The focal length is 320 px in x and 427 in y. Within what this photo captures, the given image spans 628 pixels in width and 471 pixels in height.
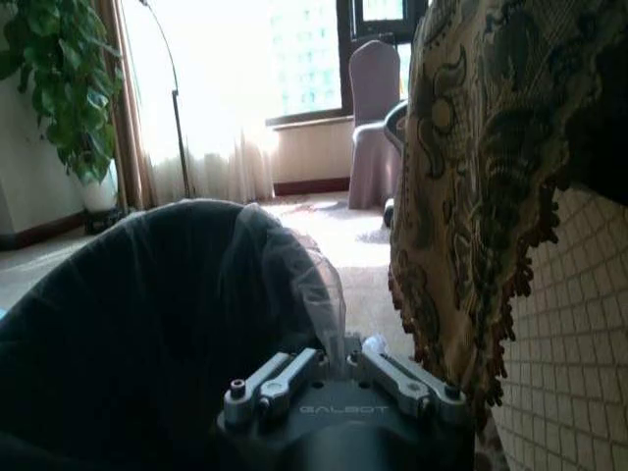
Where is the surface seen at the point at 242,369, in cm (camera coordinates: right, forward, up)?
(-5.3, 23.3, -6.9)

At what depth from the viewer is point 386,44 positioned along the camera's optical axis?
253.8 cm

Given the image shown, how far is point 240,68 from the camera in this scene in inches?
107.60

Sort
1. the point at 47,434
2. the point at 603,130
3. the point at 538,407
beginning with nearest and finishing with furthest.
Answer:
the point at 603,130, the point at 47,434, the point at 538,407

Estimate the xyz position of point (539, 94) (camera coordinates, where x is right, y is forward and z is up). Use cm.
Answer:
(11.4, 16.2, 5.7)

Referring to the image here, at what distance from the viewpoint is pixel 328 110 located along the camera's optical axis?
9.573ft

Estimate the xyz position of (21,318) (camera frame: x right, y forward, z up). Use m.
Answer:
(-0.181, 0.196, -0.035)

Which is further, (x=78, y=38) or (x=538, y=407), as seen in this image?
(x=78, y=38)

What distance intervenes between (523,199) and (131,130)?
3403 millimetres

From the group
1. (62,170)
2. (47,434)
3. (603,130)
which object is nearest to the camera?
(603,130)

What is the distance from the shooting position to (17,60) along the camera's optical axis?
2.213 meters

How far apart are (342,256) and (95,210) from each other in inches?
86.84

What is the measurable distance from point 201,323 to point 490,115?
218 millimetres

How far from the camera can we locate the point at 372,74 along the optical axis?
2551mm

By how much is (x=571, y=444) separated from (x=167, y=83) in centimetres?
339.3

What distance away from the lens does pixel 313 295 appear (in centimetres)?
20.7

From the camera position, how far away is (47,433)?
189mm

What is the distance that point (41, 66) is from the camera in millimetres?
2217

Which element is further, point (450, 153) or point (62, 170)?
point (62, 170)

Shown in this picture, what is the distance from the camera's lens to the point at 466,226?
227 mm

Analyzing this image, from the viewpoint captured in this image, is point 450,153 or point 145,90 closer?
point 450,153

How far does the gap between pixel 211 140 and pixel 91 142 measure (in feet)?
3.049

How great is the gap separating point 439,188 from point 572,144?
11.4cm
